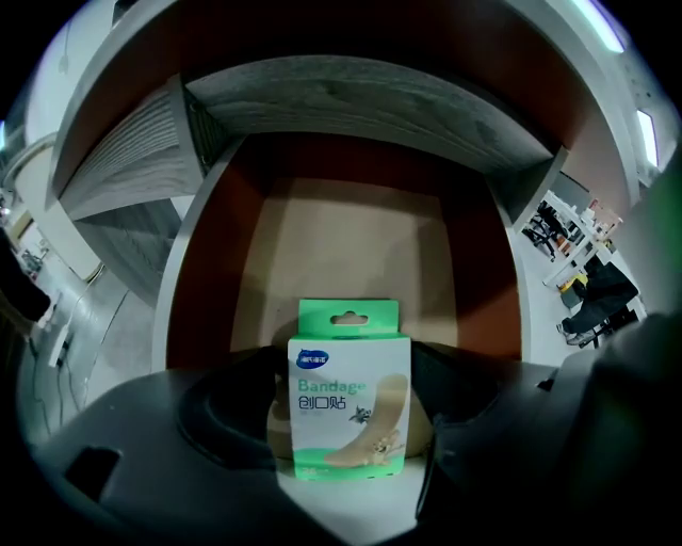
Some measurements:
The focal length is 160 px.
(1) What's the distance to the point at (x=353, y=240) from the camera position, in centimetres?
Solution: That's 12.9 cm.
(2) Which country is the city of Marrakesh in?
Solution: Morocco
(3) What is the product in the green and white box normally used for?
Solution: Covering small cuts
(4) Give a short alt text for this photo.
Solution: Gripper holding a bandage box by a shelf
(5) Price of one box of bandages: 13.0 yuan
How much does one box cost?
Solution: 13.0 yuan
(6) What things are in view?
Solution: A bandage box, dark gripper jaws, a wooden shelf unit, ceiling lights, and a cluttered desk area in the background.
(7) whether the spot at pixel (x=421, y=253) is farther from the viewer than the spot at pixel (x=416, y=362)
Return a boolean.
Solution: True
(8) From where this photo was taken, how far away is the spot at pixel (x=412, y=274), in centimetres?
Solution: The camera is 12.3 cm from the spot at pixel (x=412, y=274).
